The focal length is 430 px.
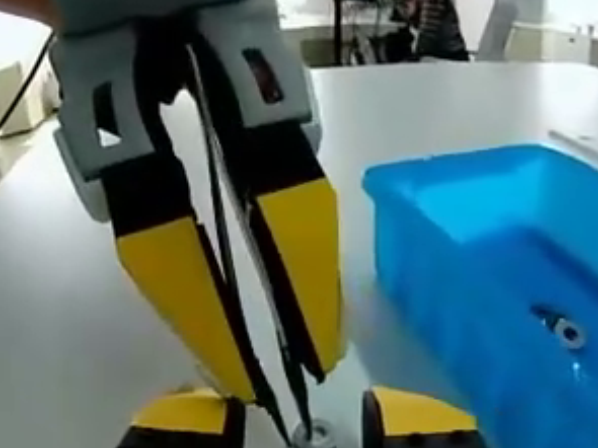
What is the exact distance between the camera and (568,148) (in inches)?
13.68

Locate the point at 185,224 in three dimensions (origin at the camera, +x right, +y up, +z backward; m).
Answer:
(-0.027, 0.000, -0.101)

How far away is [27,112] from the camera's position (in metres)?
3.409

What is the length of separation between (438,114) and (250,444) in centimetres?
41.9

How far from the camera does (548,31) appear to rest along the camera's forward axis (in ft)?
8.964

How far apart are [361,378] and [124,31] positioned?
151 mm

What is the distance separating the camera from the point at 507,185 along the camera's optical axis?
21.5 centimetres

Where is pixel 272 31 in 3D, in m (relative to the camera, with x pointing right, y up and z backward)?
(-0.009, 0.066, -0.137)

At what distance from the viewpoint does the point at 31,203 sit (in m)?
0.309

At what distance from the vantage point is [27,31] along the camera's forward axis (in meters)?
3.441

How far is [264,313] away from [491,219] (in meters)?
0.131

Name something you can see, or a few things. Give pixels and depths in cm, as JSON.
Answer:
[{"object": "washer", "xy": [317, 436], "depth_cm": 13.2}]

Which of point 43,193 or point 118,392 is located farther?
point 43,193

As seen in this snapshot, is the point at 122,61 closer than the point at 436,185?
Yes

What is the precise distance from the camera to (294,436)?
0.132 metres

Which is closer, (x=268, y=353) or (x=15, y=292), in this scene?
(x=268, y=353)

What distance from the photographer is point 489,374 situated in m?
0.122

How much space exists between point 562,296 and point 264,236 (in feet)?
0.509
